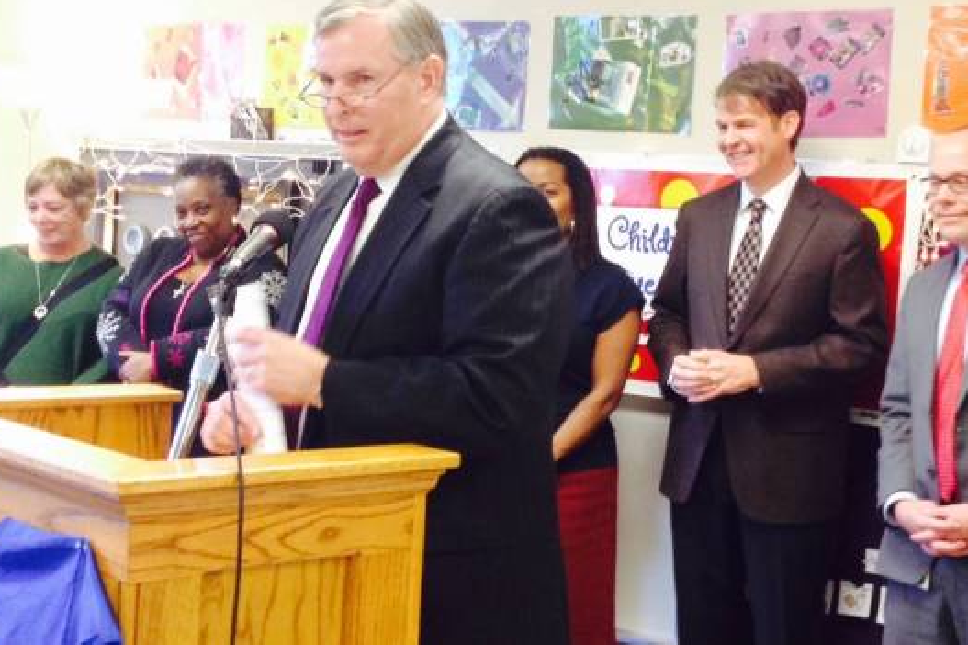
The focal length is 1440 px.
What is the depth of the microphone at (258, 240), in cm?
194.7
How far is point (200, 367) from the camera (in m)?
1.899
